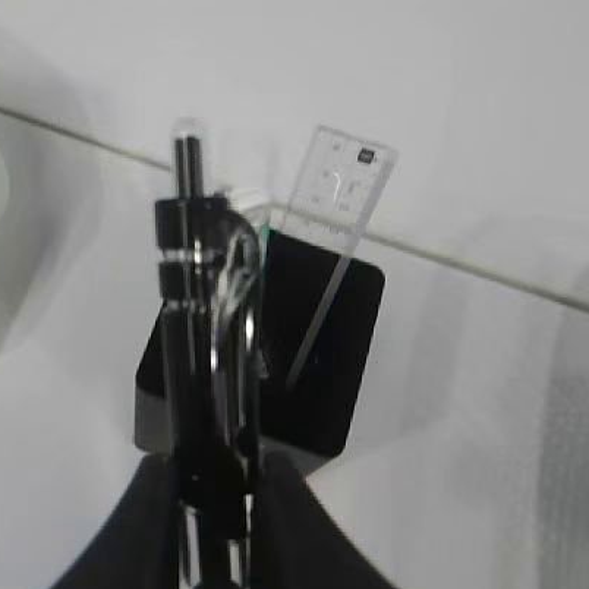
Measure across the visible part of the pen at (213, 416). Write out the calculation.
Real span: about 1.4 cm
Opposite edges: (168, 417), (258, 416)
Span in pixels = sqrt((258 - 168)^2 + (417 - 416)^2) = 90 px
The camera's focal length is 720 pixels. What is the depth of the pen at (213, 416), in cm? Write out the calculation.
Depth = focal length * real span / span in pixels = 720 * 1.4 / 90 = 11.2 cm
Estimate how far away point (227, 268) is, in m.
0.10
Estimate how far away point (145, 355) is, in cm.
24.7
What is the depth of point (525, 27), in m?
0.43
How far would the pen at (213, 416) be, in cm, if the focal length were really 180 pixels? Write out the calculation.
Depth = focal length * real span / span in pixels = 180 * 1.4 / 90 = 2.8 cm
